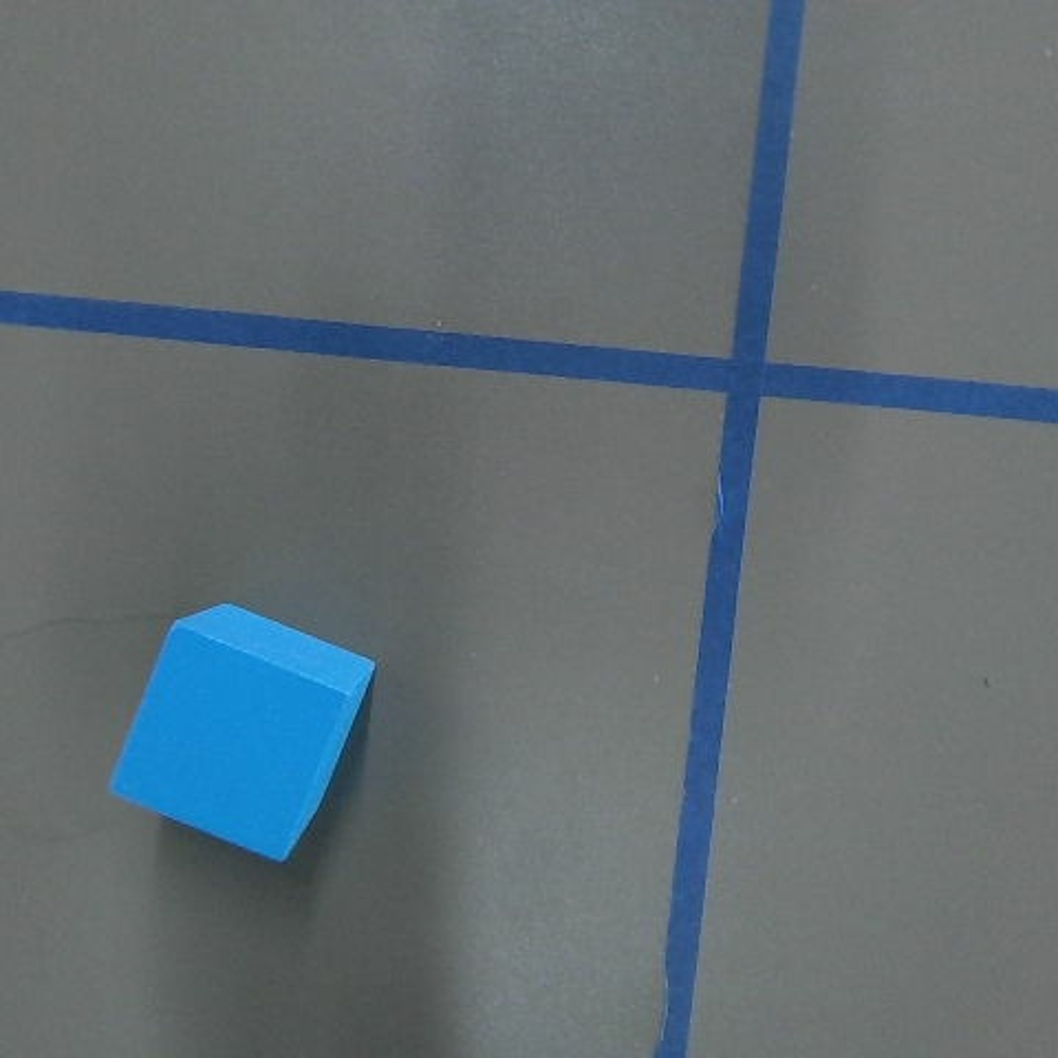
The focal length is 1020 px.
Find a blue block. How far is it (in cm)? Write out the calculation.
Location: (252, 704)
Opposite edges: (148, 690), (334, 764)
Size in pixels = √((334 - 148)² + (764 - 690)²) = 200 px
Real size ≈ 5.2 cm
Depth = focal length · real size / size in pixels = 1020 · 5.2 / 200 = 26.5 cm
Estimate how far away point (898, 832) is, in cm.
31.6
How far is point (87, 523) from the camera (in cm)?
31.8
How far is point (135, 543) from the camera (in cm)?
31.7
